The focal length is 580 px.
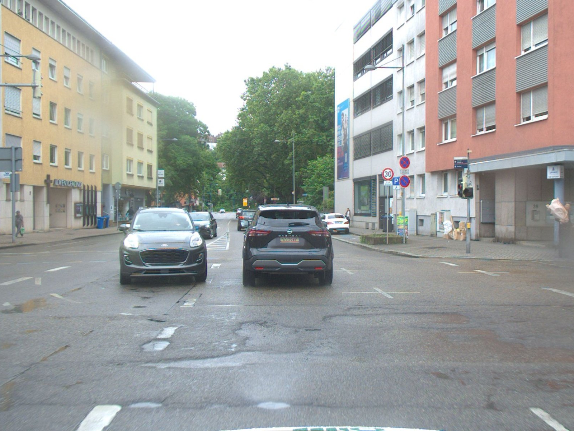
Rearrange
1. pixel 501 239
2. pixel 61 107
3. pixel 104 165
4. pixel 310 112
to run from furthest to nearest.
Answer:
1. pixel 310 112
2. pixel 104 165
3. pixel 61 107
4. pixel 501 239

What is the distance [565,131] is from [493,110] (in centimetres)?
523

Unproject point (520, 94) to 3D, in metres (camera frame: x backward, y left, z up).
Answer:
(-24.39, -9.98, 4.92)

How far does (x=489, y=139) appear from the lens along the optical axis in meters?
26.7

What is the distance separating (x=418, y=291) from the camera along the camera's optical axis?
10572mm

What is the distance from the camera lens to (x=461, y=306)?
9.10 meters

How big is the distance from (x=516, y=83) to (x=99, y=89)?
38021 mm

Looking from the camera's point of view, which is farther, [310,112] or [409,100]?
[310,112]

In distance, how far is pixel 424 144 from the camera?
36.2 meters

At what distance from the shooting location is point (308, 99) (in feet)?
248

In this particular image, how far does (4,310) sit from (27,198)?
32169 millimetres

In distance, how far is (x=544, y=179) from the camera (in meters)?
25.2

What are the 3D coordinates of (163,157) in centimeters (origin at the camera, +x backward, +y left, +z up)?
(-8008, 1694, 757)

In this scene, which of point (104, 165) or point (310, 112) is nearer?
point (104, 165)

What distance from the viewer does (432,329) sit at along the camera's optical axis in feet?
24.3

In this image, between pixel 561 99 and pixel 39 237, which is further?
pixel 39 237

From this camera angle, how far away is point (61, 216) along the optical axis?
4599 centimetres

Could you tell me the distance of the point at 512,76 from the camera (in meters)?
24.8

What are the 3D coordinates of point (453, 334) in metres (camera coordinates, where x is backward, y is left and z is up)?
(-7.12, -2.06, -1.41)

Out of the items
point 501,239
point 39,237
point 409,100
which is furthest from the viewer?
point 409,100

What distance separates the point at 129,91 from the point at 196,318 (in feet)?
173

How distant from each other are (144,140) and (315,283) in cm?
5414

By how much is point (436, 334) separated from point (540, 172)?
20508mm
